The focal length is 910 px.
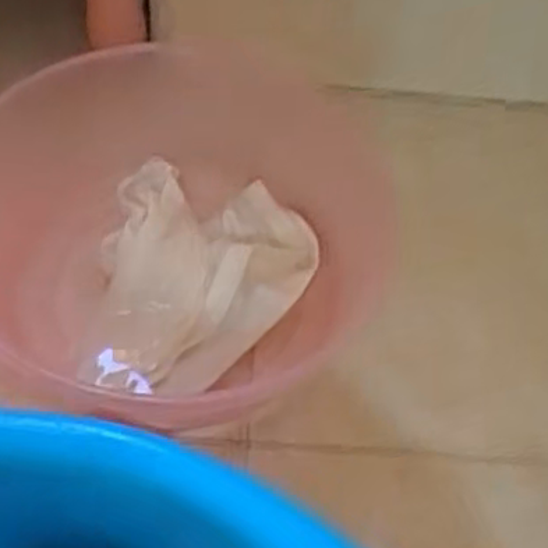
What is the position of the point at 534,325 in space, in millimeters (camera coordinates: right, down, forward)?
(192, 38, 669)

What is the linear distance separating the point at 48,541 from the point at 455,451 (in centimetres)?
28.5

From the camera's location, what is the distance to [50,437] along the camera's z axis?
0.405 m

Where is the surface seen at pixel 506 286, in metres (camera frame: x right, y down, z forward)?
(0.177, 0.010, 0.690)

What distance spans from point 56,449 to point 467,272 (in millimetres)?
389

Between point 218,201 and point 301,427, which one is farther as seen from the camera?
point 218,201

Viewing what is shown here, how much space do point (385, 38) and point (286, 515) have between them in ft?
1.789

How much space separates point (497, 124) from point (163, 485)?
49.3 centimetres

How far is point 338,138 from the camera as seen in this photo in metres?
0.775

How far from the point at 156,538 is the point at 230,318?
0.699 feet

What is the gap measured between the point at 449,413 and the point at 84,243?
28.5 cm

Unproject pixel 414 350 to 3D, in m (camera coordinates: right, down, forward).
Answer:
(0.100, 0.055, 0.643)

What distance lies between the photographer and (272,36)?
79.0cm

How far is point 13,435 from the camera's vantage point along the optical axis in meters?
0.404

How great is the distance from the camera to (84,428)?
0.409 m

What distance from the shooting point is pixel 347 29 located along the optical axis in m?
0.817

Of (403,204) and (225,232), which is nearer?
(225,232)

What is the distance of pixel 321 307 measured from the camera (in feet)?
2.113

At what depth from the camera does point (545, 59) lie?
2.815 feet

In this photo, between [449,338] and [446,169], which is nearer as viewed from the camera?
[449,338]

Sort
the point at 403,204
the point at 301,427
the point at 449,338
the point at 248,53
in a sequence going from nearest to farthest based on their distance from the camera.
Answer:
the point at 301,427, the point at 449,338, the point at 403,204, the point at 248,53

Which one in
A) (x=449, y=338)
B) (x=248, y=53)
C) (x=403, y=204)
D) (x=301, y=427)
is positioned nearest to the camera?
(x=301, y=427)

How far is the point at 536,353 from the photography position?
657mm
